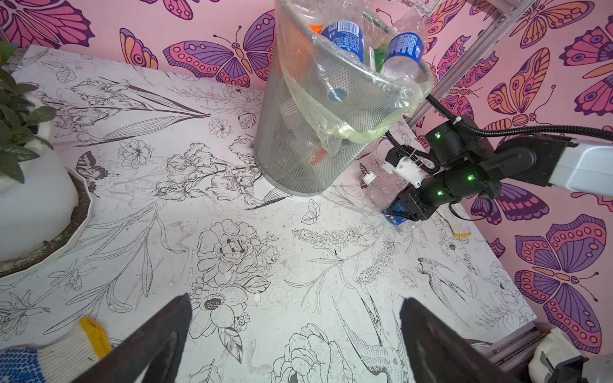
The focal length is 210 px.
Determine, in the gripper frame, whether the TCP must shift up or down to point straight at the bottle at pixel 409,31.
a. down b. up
b

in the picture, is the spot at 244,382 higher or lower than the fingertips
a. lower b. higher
a

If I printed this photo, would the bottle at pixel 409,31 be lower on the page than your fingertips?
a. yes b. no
b

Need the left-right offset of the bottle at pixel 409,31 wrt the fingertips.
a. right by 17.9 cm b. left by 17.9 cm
a

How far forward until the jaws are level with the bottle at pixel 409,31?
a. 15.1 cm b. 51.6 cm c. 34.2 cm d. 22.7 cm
c

